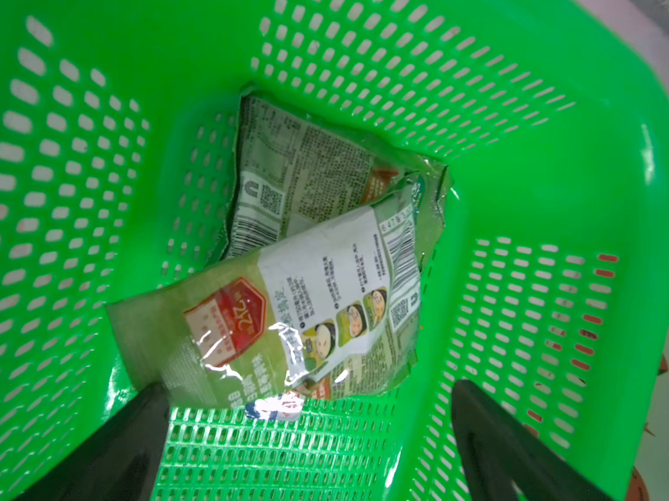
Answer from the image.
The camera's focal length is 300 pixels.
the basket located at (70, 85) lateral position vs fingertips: Left by 74 mm.
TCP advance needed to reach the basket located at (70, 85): 38 mm.
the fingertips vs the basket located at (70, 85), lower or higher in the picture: Lower.
